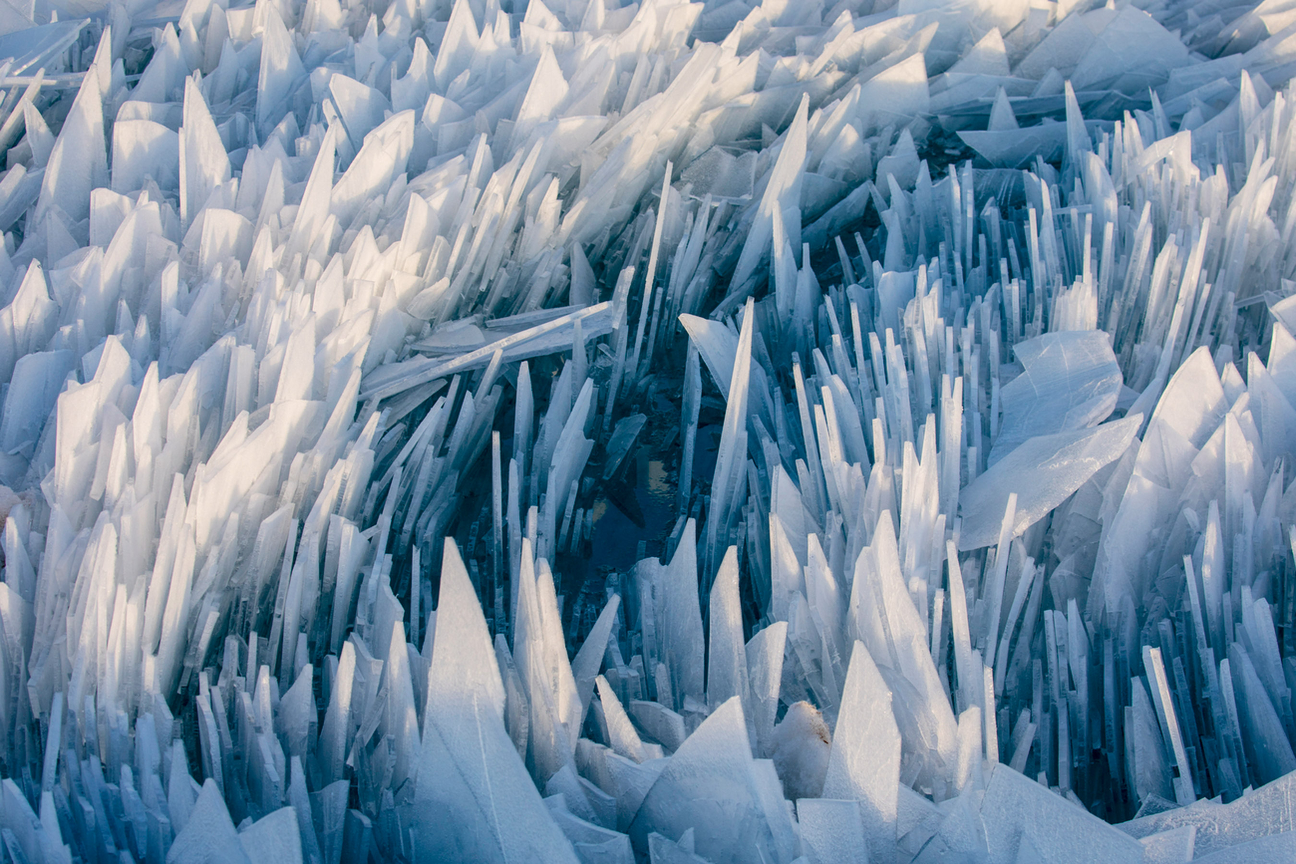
[request] From the image, estimate how long the angular ice wedge @ 1038,478 really is.
[reply] 1.1 ft
[request] Longest visible extent of the broken ice slab @ 485,353?
[reply] 1.6 ft
[request] How far apart are the vertical ice shard @ 726,639 and the broken ice slab @ 485,353 in real space, point to point?
[reply] 2.8 ft
